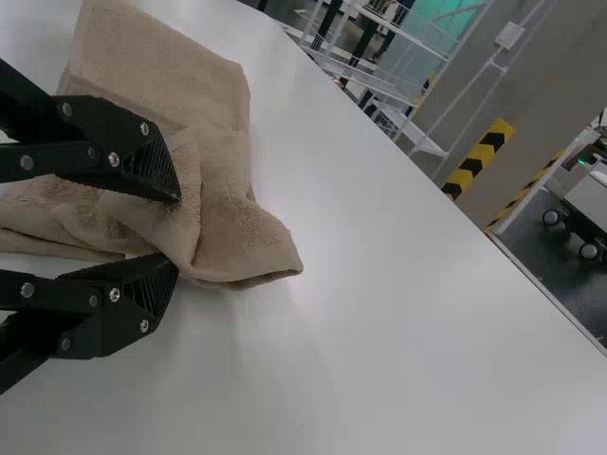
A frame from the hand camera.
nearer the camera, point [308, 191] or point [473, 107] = point [308, 191]
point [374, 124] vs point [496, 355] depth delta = 390mm
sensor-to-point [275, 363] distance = 225mm
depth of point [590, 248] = 3749mm
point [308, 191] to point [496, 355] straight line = 241mm
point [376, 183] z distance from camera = 509mm
